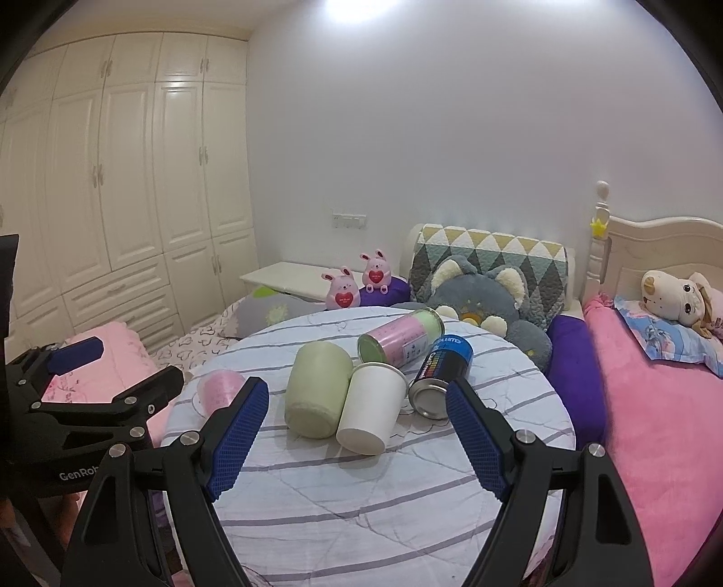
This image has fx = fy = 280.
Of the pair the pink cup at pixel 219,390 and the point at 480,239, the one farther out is the point at 480,239.
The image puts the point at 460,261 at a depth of 99.4 cm.
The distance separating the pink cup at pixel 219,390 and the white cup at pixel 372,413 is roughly 17.5 cm.
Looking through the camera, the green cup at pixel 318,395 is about 28.2 cm away.
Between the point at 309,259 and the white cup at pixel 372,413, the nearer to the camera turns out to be the white cup at pixel 372,413.
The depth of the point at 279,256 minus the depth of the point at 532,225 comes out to 100.9 cm.
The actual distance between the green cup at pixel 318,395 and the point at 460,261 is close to 87.7 cm.
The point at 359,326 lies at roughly 53.2 cm from the camera.
